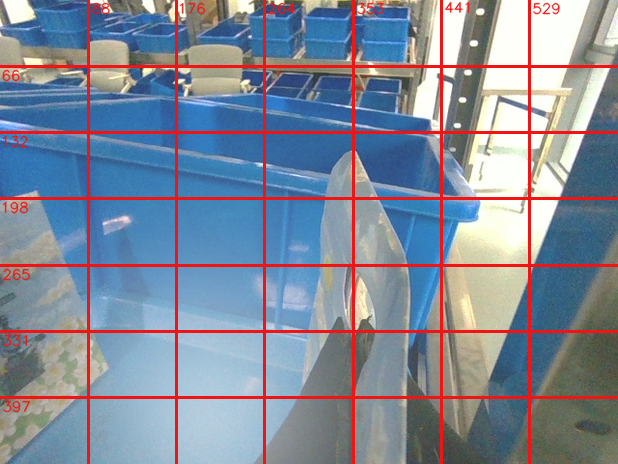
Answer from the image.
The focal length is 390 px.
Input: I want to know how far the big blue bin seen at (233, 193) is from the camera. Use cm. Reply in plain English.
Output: Depth: 31.5 centimeters.
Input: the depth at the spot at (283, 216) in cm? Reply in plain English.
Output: I'd estimate 31.3 centimeters.
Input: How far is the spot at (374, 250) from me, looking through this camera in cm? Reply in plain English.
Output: I'd estimate 8.6 centimeters.
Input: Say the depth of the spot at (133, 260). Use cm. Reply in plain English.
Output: Close to 37.0 centimeters.
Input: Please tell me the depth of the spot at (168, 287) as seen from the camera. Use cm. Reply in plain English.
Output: Somewhere near 37.5 centimeters.
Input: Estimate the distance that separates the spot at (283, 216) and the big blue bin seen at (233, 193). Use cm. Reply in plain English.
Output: Around 4.5 centimeters, point to point.
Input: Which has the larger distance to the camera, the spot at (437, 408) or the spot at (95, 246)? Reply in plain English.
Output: The spot at (95, 246), by depth.
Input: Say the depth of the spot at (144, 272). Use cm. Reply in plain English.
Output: 37.4 centimeters, roughly.
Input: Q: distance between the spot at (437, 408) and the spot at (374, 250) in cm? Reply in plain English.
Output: Just about 25.8 centimeters.
